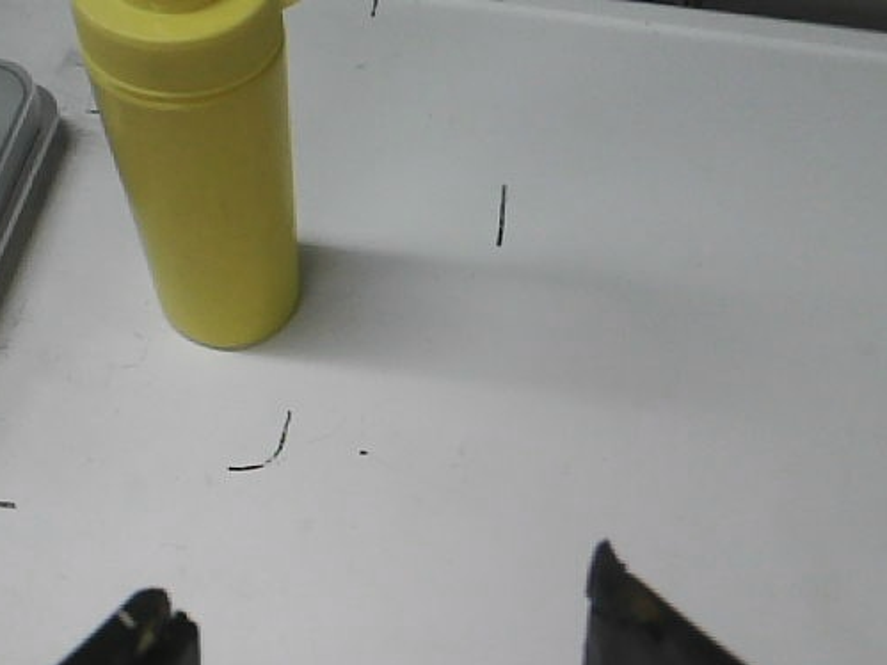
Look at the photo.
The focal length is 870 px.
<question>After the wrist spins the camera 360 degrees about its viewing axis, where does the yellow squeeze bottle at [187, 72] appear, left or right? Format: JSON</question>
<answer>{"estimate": "left"}</answer>
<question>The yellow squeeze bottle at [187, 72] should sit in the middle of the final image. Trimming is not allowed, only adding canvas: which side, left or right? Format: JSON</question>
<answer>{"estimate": "left"}</answer>
